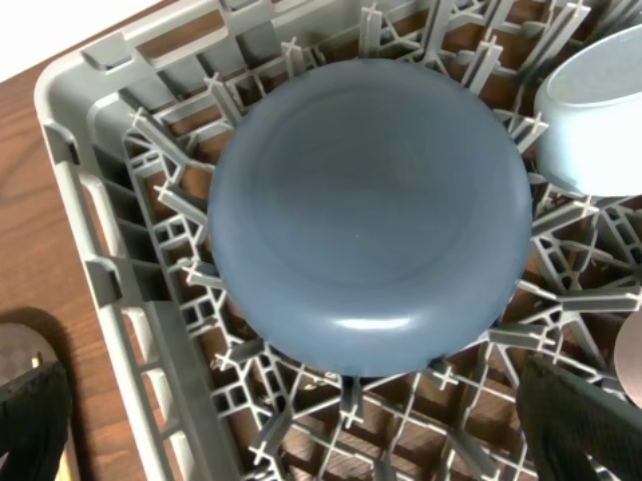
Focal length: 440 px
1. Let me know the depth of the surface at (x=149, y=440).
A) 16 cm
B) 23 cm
B
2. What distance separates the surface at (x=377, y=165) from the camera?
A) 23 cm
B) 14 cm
A
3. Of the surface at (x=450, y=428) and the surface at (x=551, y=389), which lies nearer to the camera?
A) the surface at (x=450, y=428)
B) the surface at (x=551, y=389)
B
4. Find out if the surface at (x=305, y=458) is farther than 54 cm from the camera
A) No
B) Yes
A
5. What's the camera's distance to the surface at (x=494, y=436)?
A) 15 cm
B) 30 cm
B
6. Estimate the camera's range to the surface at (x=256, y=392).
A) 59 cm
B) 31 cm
B
